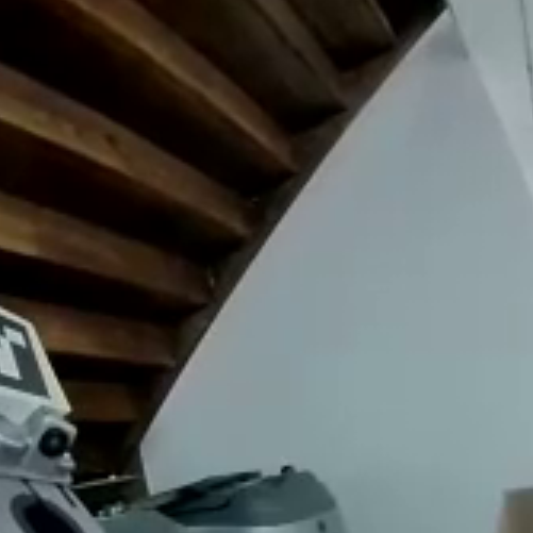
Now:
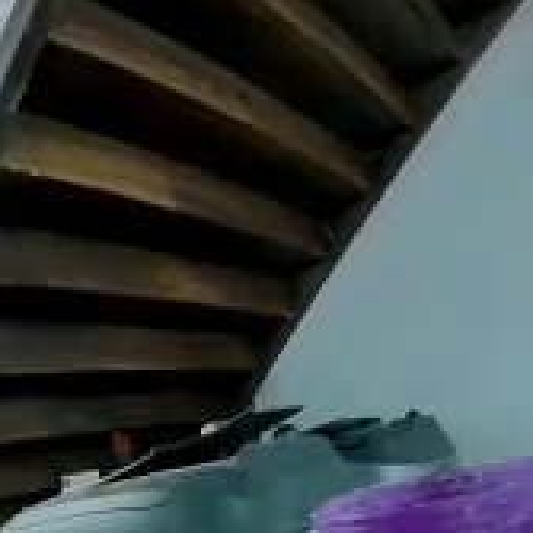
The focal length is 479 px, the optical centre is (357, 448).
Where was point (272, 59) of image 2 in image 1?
[144, 101]
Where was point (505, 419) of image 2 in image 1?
[388, 471]
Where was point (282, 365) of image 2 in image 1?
[165, 415]
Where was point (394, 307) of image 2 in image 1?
[275, 357]
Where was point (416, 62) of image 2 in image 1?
[300, 107]
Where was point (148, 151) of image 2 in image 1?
[12, 195]
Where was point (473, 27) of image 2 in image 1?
[361, 72]
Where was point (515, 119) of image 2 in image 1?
[398, 166]
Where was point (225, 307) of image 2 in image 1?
[98, 357]
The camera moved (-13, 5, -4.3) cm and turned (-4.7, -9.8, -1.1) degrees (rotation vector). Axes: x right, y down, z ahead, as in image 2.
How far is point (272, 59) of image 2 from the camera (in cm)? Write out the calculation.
In image 1: (144, 101)
Lens distortion: too large to triangulate
Depth by eye ≈ 107.2 cm
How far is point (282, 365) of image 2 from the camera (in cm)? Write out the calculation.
In image 1: (165, 415)
Lens distortion: too large to triangulate
Depth by eye ≈ 194.8 cm
